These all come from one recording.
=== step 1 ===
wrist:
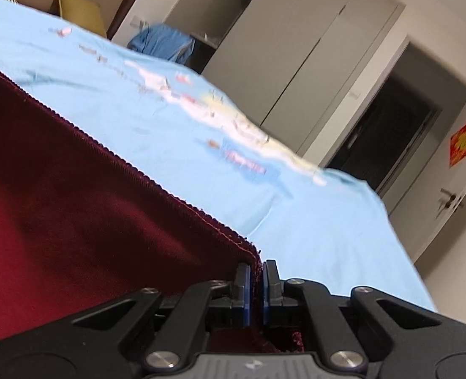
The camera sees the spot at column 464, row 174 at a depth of 184 cm.
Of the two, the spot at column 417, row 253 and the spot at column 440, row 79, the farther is the spot at column 440, row 79.
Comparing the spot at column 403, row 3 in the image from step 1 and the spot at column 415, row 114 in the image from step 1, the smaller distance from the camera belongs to the spot at column 403, row 3 in the image from step 1.
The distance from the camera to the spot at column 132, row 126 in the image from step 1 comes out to 54 cm.
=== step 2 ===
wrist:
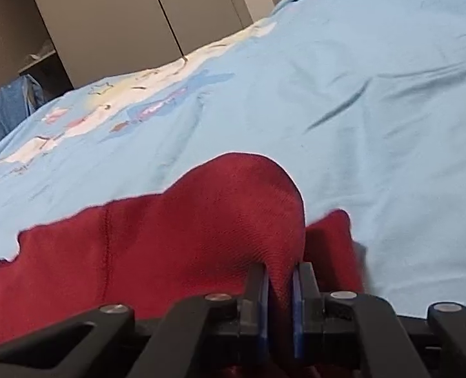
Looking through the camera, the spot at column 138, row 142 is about 70 cm away.
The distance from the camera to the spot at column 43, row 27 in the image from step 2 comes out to 388 cm.
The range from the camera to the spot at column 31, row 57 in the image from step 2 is 359 cm.
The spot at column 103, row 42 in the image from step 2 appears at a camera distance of 320 cm.
